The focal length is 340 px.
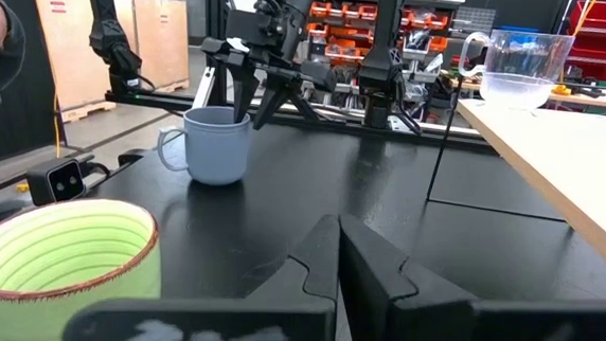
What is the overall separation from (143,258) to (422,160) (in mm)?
534

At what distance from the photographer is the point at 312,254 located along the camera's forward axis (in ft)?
0.25

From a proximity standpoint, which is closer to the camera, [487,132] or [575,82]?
[487,132]

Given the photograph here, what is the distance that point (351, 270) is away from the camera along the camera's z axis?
8.4 centimetres

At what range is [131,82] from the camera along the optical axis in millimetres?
837

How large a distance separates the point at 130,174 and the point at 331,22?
7.135 feet

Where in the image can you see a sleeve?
[10,58]

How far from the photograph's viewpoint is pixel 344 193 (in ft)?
1.59

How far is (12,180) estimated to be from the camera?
2.24 meters

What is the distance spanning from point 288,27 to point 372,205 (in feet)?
0.82

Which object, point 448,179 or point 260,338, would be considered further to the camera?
point 448,179

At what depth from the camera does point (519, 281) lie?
34.0 centimetres

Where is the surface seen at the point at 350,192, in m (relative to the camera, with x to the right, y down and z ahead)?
(0.067, 0.031, 0.490)

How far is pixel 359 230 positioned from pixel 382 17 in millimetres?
653

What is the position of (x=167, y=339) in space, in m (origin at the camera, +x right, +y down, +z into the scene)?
(-0.014, 0.018, 0.037)

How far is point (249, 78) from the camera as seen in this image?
1.475 feet

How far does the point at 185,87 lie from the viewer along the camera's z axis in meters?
3.93
